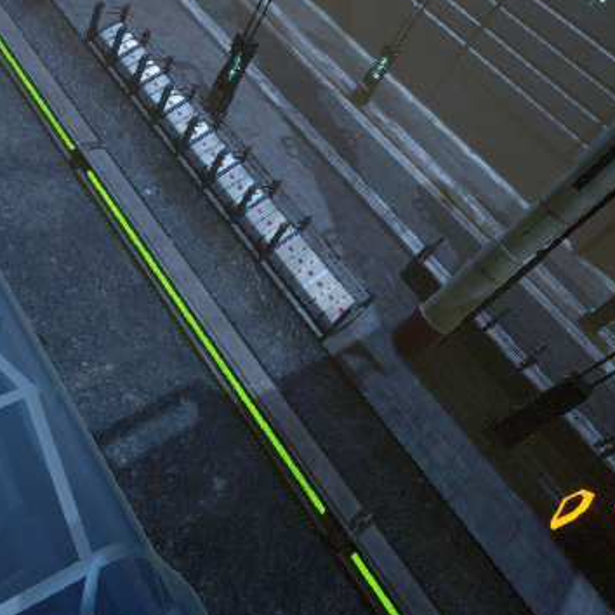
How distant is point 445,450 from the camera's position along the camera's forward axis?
12.3 meters

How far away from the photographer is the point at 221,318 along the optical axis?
38.5 feet

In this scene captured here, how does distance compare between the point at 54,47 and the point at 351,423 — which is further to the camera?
the point at 54,47

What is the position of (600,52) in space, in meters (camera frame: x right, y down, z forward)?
(10.49, -9.22, 19.49)

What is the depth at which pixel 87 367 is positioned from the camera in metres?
10.4

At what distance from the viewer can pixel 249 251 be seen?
42.2 ft

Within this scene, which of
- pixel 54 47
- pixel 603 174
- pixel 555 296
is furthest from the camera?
pixel 555 296

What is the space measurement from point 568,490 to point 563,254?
10687 mm

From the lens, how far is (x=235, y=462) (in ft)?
35.8

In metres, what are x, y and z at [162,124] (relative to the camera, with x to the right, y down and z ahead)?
(-3.80, -4.80, 13.71)

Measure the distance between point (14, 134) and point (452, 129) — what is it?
18.1m

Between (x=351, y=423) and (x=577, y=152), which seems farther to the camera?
(x=577, y=152)

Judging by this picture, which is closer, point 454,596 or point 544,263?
point 454,596

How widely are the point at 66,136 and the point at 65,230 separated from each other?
297 centimetres

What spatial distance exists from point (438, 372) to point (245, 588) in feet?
21.0

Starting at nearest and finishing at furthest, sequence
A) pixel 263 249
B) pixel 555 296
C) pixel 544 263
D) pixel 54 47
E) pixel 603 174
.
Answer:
pixel 603 174, pixel 263 249, pixel 54 47, pixel 555 296, pixel 544 263

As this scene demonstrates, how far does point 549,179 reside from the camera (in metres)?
22.3

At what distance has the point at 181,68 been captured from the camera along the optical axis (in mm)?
16122

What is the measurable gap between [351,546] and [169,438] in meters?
3.70

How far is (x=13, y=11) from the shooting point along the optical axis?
1504cm

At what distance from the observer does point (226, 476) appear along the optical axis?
10670mm

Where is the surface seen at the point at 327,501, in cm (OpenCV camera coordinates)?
(31, 334, 1061)

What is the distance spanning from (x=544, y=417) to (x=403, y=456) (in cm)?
300
